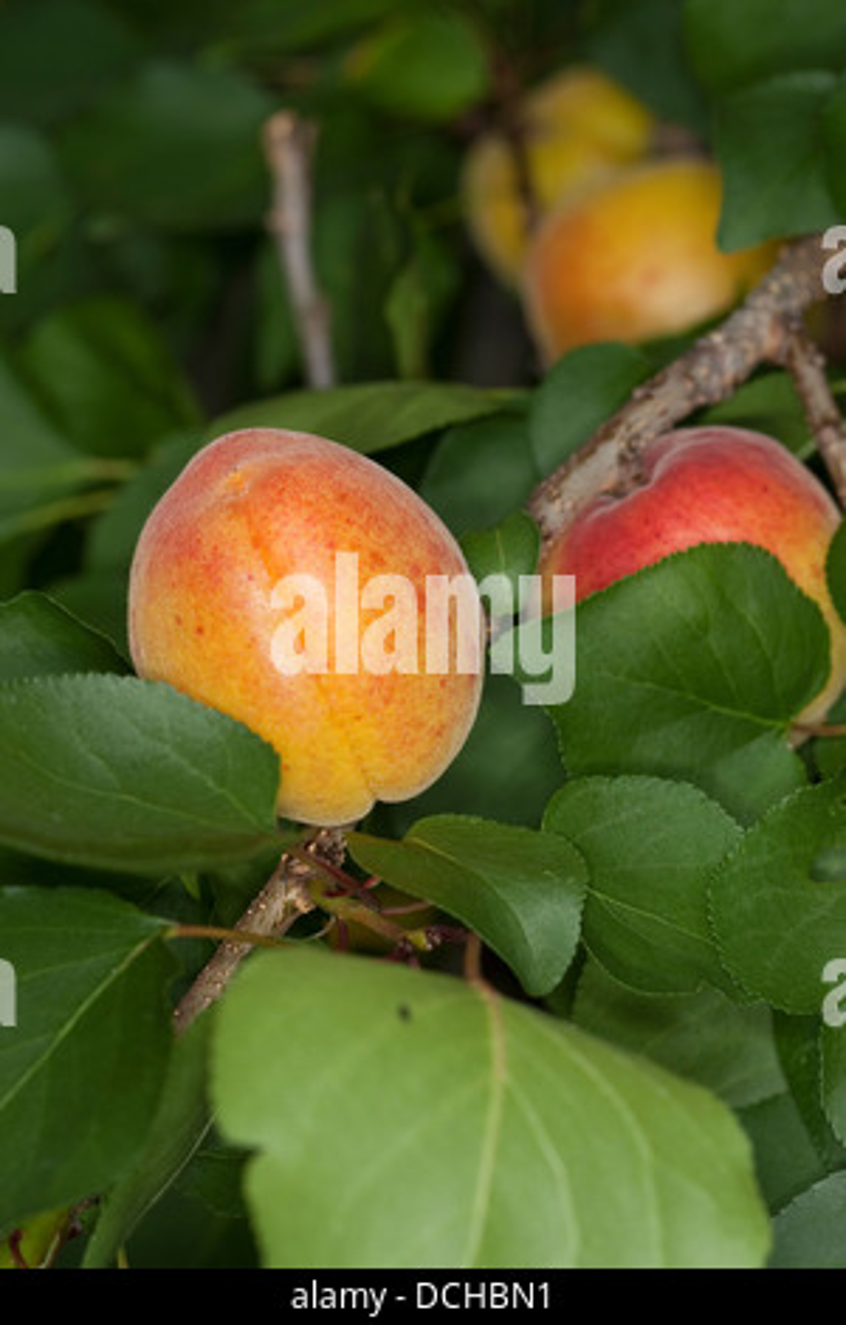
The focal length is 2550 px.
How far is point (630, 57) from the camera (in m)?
0.520
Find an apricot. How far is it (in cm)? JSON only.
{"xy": [334, 652], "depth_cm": 31.0}
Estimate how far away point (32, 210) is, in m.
0.563
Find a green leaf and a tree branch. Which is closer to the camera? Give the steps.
Green leaf: pixel (466, 1131), depth ≈ 27.7 cm
Tree branch: pixel (297, 241), depth ≈ 53.1 cm
Comparison: 27.7 < 53.1
Closer to the camera: green leaf
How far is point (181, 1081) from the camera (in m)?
0.301
